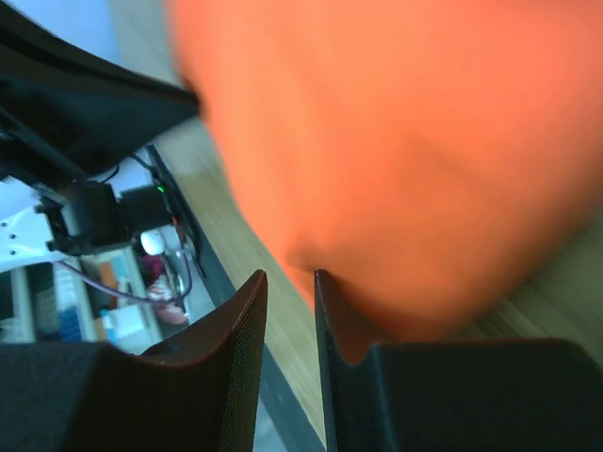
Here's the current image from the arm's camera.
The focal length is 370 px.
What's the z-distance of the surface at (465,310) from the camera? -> 10.8 centimeters.
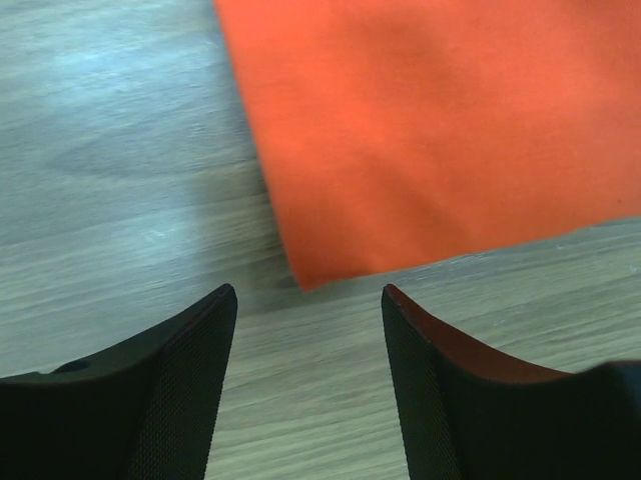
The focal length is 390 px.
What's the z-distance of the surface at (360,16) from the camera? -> 12.8 centimeters.
